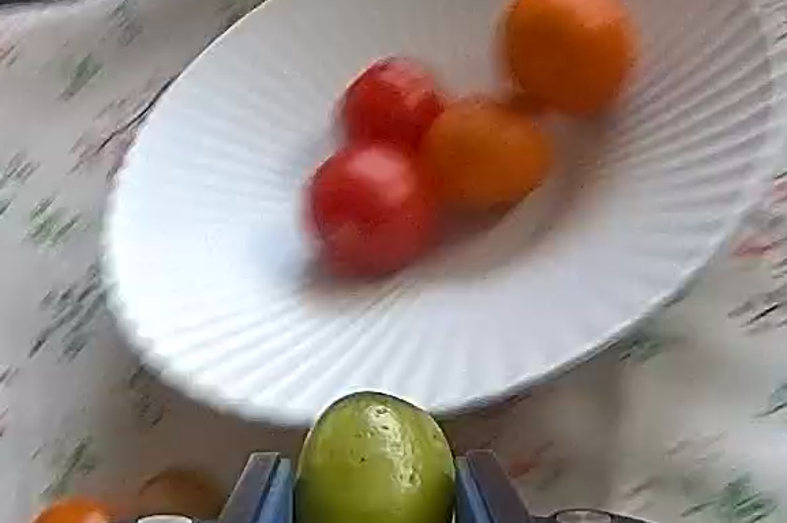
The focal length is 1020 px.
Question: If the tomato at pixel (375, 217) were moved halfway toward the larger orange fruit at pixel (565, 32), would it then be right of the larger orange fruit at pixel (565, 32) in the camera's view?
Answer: no

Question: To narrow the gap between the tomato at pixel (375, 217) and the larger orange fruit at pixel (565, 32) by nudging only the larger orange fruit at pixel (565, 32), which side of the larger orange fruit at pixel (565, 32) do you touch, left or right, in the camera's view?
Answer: right

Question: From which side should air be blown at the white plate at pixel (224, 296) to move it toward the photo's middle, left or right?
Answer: left

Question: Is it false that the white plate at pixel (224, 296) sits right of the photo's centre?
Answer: yes

